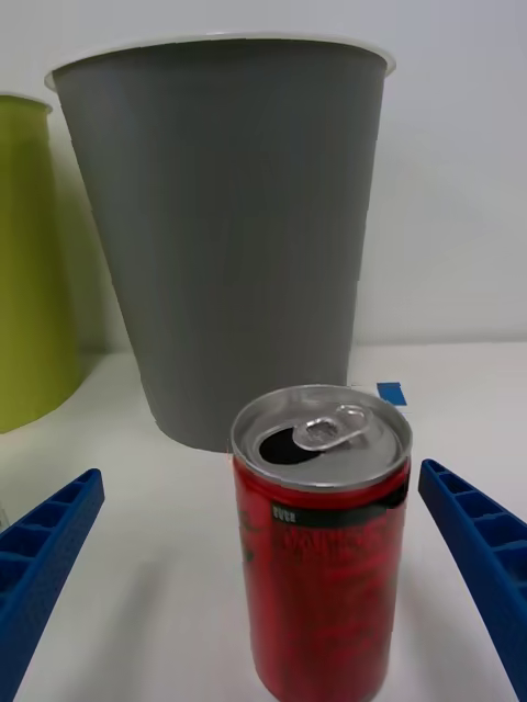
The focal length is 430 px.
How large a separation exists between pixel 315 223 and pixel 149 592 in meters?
0.201

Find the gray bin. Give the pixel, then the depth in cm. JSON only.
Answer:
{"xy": [235, 219], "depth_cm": 21.8}

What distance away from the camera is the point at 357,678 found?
137 mm

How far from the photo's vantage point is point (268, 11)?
1.108 feet

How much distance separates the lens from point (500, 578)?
96mm

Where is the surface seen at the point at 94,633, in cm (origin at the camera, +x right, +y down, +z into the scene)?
(-7.1, 11.9, 18.0)

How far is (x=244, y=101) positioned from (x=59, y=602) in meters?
0.241

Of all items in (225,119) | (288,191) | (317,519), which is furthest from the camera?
(288,191)

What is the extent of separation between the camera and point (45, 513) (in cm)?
12.7

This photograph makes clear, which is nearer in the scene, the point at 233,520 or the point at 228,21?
the point at 233,520

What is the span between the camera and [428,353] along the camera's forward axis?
422 millimetres

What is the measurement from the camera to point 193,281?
235 millimetres

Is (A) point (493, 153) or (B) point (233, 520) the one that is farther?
(A) point (493, 153)

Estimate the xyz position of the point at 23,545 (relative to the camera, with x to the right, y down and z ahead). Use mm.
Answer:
(-65, 53, 116)

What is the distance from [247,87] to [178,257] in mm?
87

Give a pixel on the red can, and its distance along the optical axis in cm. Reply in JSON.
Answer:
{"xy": [322, 538], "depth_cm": 11.0}

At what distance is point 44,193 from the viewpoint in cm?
32.1

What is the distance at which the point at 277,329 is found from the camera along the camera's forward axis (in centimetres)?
25.3

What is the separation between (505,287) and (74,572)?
1.424 feet
